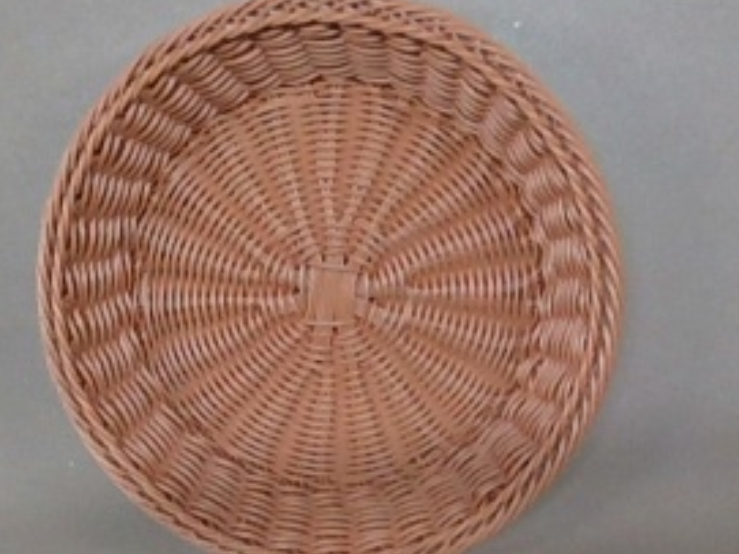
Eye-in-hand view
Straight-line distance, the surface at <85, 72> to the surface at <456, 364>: 25.1 cm.
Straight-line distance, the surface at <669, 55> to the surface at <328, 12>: 18.3 cm.
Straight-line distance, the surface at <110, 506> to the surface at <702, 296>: 35.4 cm.
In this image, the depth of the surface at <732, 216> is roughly 57.5 cm.
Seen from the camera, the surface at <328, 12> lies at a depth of 52.4 cm.
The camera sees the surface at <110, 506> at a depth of 60.3 cm.
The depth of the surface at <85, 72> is 59.0 cm.
